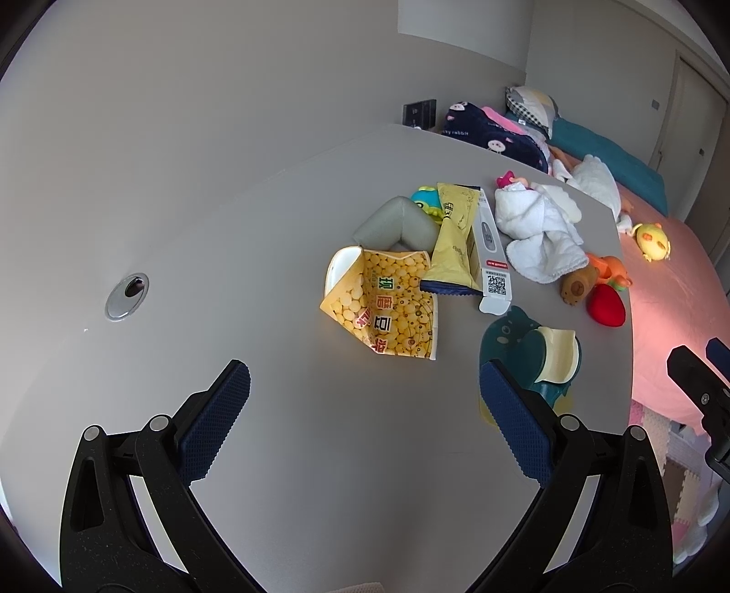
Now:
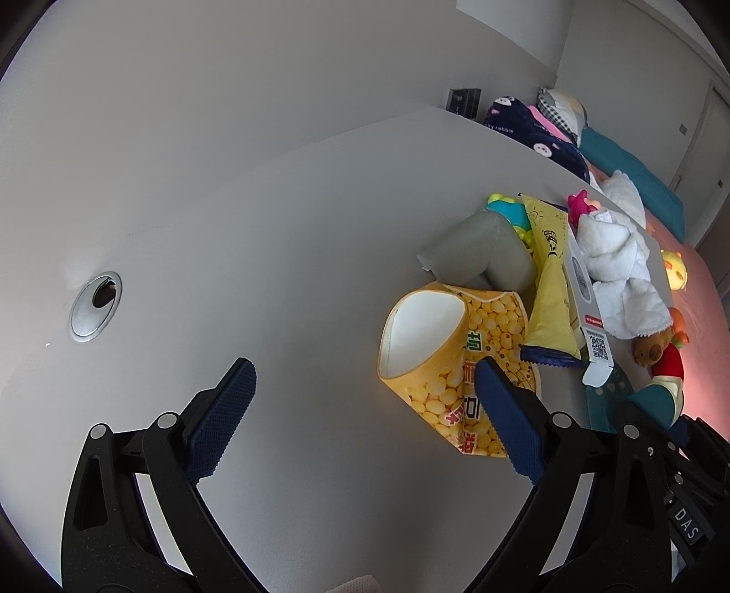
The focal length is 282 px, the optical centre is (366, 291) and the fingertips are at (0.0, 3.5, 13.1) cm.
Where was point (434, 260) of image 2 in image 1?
[361, 236]
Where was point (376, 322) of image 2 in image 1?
[324, 279]
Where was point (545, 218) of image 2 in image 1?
[448, 195]
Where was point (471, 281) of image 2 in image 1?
[391, 247]
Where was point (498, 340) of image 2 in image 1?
[407, 282]
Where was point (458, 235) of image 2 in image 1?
[376, 217]
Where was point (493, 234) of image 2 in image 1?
[400, 211]
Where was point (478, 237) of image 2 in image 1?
[390, 215]
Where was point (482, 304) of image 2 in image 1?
[396, 261]
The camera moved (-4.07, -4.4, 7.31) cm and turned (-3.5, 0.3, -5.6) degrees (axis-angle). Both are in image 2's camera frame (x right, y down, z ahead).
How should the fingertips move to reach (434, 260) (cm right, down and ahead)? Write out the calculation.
Match in image 1: (361, 236)
Lens distortion: small
Without the rotation = (361, 236) rotated by (3.5, -0.3, 5.6) degrees = (366, 218)
Shift in x = 366 − 434 = -68 px
Pixels from centre = 366 − 366 = 0 px
Depth = (focal length × move right − pixels from centre × move ahead) / shift = (282 × (-4.07) − 0 × 7.31) / (-68) = (-1147.74 − 0) / (-68) = -1147.74 / (-68) = 16.9 cm
Right of the camera = (x − centre x) × depth / focal length = (434 − 366) × 16.9 / 282 = 4.1 cm
Down from the camera = (y − centre y) × depth / focal length = (260 − 291) × 16.9 / 282 = -1.9 cm
Offset = (right, down, depth) − fingertips = (4.1, -1.9, 16.9) − (0.0, 3.5, 13.1) = (4.1, -5.4, 3.8) cm
If I closed now, would that point be between the fingertips? no
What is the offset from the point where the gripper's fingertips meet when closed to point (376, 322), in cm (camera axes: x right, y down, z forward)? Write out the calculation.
Match in image 1: (324, 279)
Lens distortion: small
Without the rotation = (324, 279) rotated by (3.5, -0.3, 5.6) degrees = (325, 258)
Shift in y = 258 − 322 = -64 px
Pixels from centre = 258 − 291 = -33 px
Depth = (focal length × move down − pixels from centre × move ahead) / shift = (282 × (-4.4) − (-33) × 7.31) / (-64) = (-1240.8 − (-241.23)) / (-64) = -999.57 / (-64) = 15.6 cm
Right of the camera = (x − centre x) × depth / focal length = (376 − 366) × 15.6 / 282 = 0.6 cm
Down from the camera = (y − centre y) × depth / focal length = (322 − 291) × 15.6 / 282 = 1.7 cm
Offset = (right, down, depth) − fingertips = (0.6, 1.7, 15.6) − (0.0, 3.5, 13.1) = (0.6, -1.8, 2.5) cm
If I closed now, would that point be between the fingertips? no
